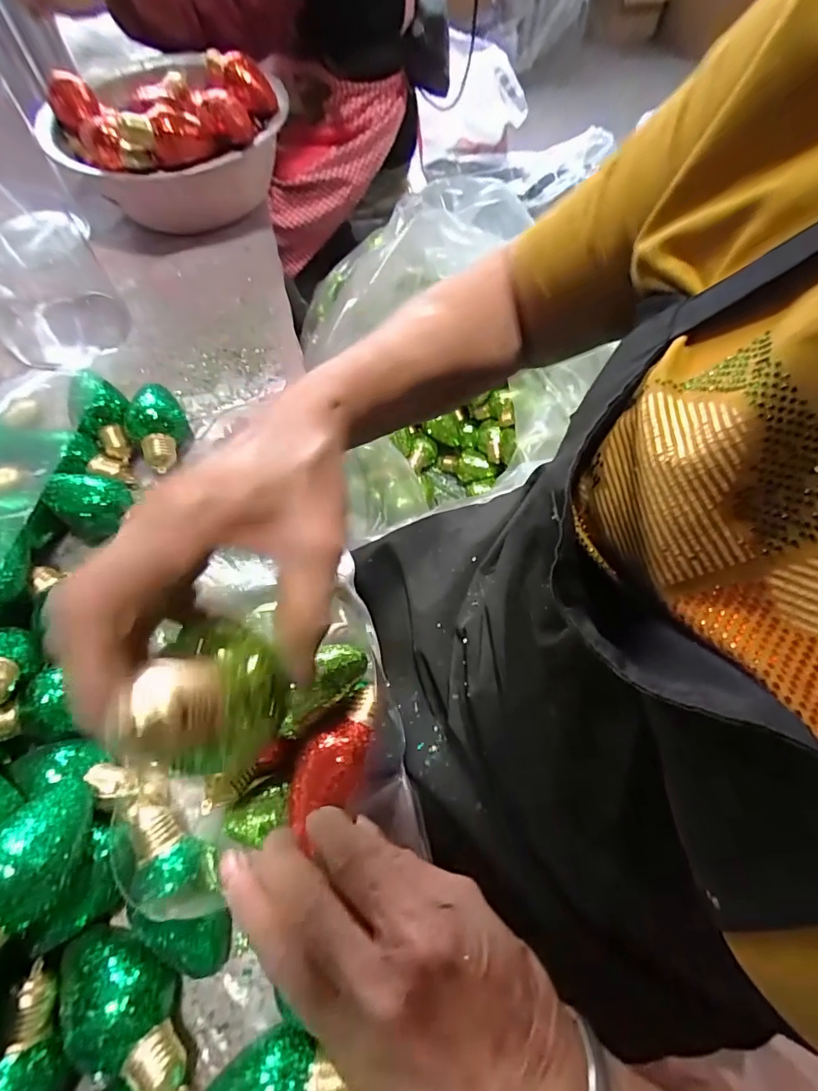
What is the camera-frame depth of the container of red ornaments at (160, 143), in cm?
62.3
